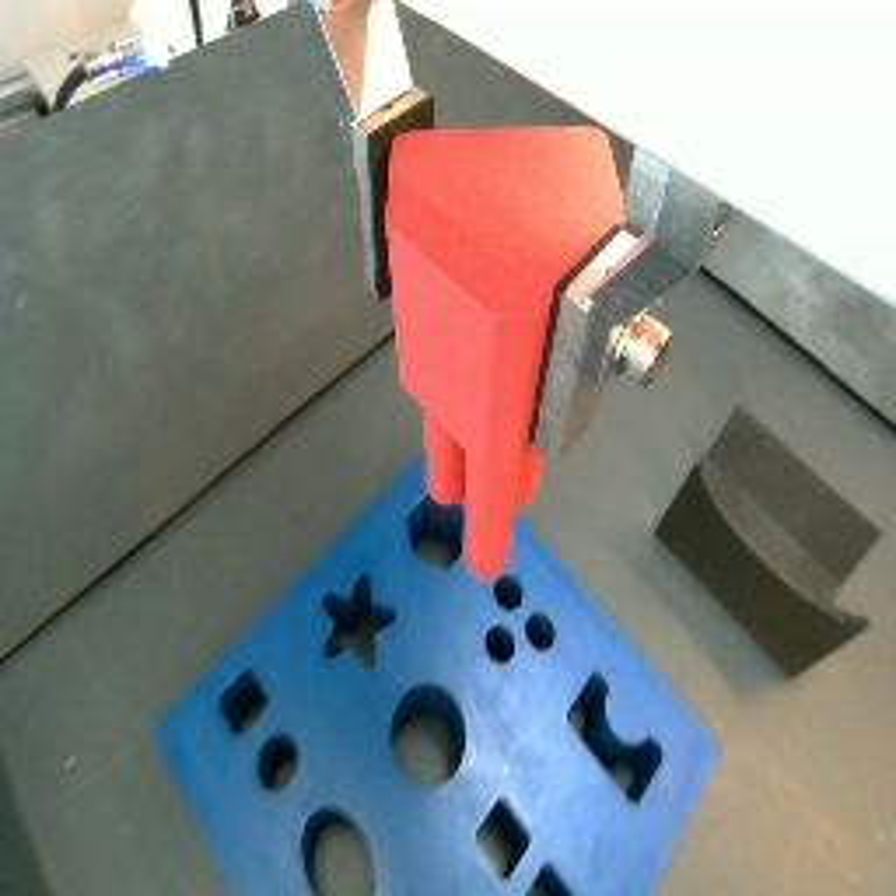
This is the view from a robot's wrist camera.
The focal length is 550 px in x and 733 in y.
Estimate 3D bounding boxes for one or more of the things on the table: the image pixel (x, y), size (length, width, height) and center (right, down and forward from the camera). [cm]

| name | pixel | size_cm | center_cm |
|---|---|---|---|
| black curved block | [775, 544] | [11.7, 10.8, 6.4] | [23.8, 4.4, 40.4] |

